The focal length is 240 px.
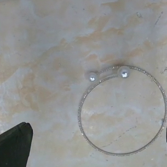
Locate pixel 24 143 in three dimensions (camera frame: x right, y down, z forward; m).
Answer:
(-0.034, 0.035, 0.137)

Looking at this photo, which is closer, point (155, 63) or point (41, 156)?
point (155, 63)

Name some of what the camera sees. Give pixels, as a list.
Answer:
- hoop (122, 154)

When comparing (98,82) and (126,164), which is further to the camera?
(126,164)

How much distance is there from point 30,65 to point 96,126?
10.4cm

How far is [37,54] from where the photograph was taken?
269mm

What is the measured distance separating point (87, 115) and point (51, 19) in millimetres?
117

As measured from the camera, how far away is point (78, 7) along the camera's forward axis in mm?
258

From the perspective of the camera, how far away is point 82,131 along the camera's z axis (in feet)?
0.94

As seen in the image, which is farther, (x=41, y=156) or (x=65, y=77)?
(x=41, y=156)

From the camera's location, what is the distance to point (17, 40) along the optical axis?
0.871 ft

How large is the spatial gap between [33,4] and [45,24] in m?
0.02

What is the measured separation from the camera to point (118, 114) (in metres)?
0.28

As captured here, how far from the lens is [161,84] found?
27.4 cm

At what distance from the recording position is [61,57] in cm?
26.9

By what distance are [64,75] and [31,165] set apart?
123mm

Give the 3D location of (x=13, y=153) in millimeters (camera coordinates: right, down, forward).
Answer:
(-35, 35, 119)

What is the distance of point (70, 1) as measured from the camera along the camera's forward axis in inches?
10.12
